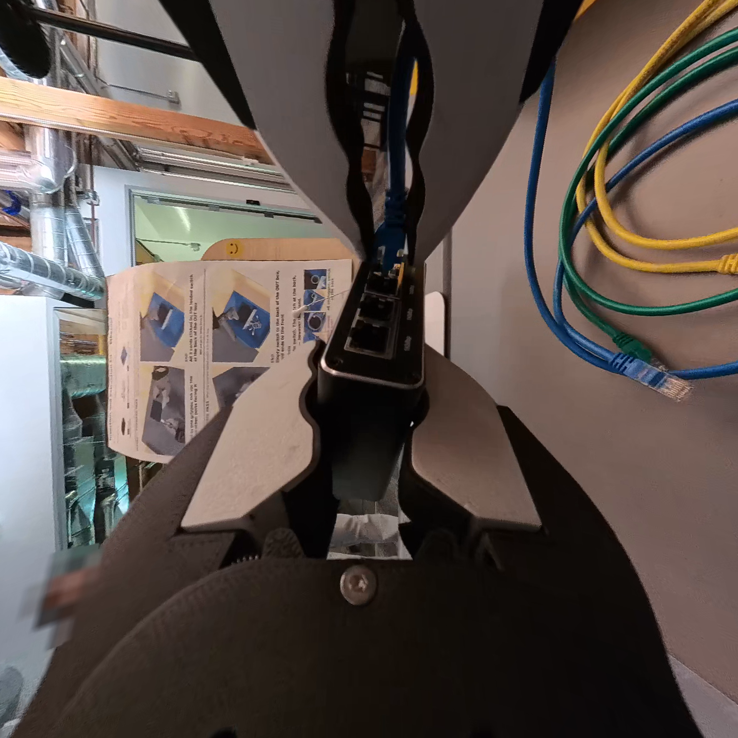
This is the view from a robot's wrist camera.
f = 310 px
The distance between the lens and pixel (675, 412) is 8 inches.
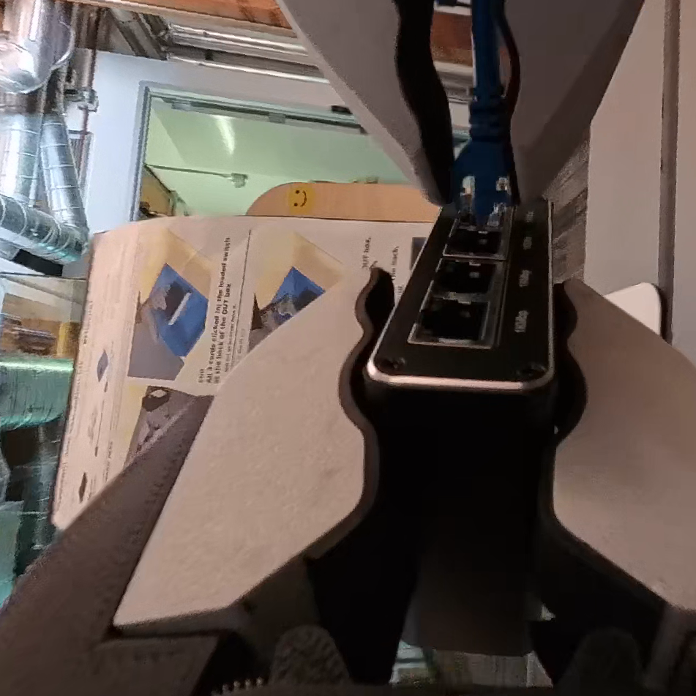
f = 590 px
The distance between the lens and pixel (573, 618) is 3 inches.
